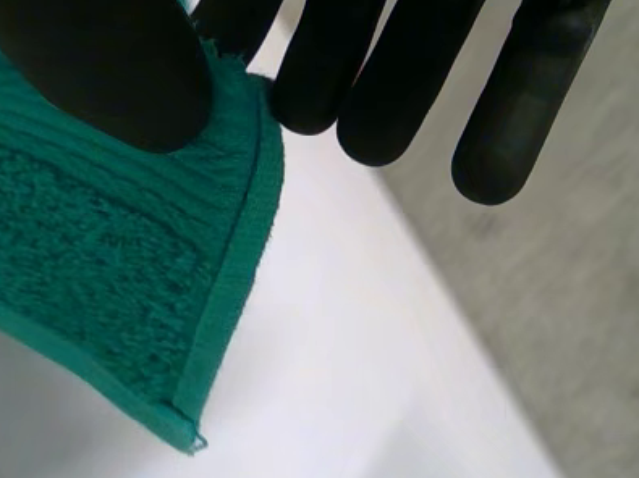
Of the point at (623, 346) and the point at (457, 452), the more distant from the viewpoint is the point at (623, 346).
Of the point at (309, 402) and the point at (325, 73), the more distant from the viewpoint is the point at (309, 402).
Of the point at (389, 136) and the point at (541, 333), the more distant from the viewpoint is the point at (541, 333).
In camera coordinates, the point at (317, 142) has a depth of 61 cm.
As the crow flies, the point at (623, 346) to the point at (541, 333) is 7 cm.
